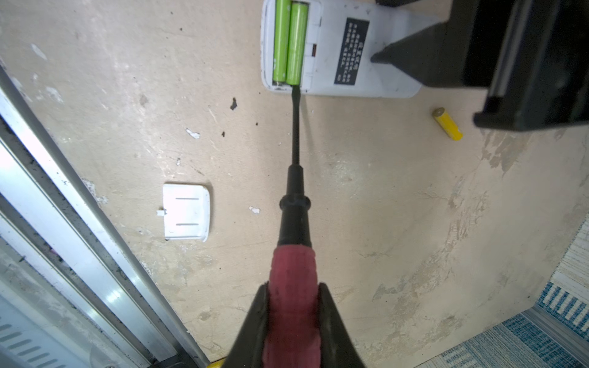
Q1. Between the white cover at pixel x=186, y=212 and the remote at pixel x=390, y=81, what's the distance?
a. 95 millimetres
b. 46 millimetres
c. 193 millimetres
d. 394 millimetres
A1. c

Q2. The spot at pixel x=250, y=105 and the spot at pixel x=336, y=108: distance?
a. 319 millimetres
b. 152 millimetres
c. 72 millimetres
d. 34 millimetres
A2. c

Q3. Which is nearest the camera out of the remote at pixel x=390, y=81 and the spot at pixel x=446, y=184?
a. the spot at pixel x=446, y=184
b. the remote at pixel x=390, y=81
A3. b

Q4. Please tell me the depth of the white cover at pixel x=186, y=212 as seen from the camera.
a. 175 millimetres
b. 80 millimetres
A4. a

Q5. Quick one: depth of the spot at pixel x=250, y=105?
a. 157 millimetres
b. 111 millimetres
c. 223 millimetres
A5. a

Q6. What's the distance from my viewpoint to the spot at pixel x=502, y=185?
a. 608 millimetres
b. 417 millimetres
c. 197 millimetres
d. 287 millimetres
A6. d

